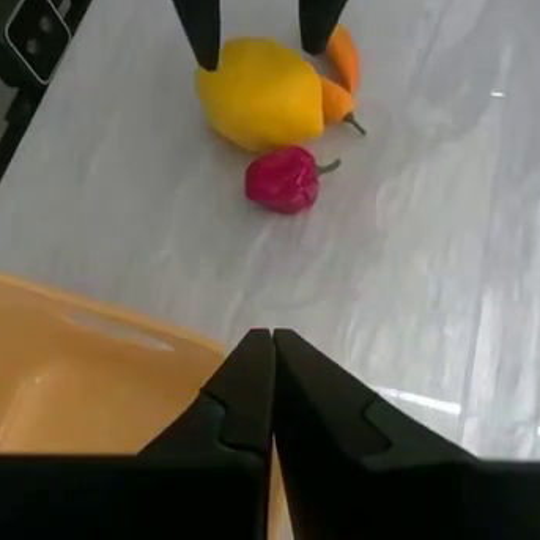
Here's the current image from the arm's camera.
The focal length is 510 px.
<question>Which way should the end effector shift to line up with the pale yellow basket at (21, 391), left or right?</question>
<answer>left</answer>
<question>Along the gripper frame's vertical axis, how far is the fruit at (262, 93) from where the gripper points, in inches? A rough figure will do.</question>
<answer>2 inches up in the tool frame.</answer>
<question>How far forward along the tool axis does the fruit at (262, 93) sit relative to the gripper's fingertips, in inches? A rough figure will do.</question>
<answer>6 inches along the approach axis.</answer>
<question>From the camera, how far is the pale yellow basket at (21, 391), in inches? A rough figure will do.</question>
<answer>About 9 inches.</answer>
